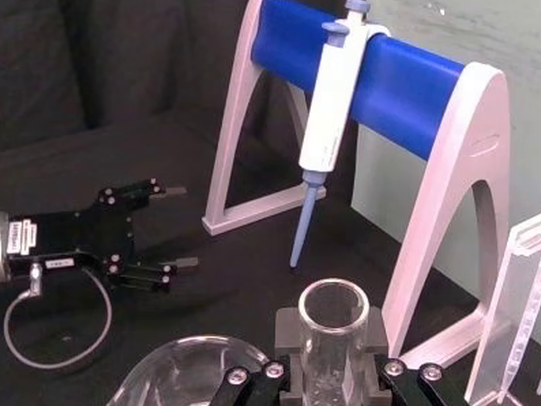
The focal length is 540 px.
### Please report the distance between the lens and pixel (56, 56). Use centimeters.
~76.9 cm

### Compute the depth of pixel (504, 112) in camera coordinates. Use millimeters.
~347 mm

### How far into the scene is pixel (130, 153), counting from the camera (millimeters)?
~798 mm

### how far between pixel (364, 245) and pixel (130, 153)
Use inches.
~15.1 in

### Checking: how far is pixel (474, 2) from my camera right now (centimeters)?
~74.7 cm

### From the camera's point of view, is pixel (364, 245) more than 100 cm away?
no

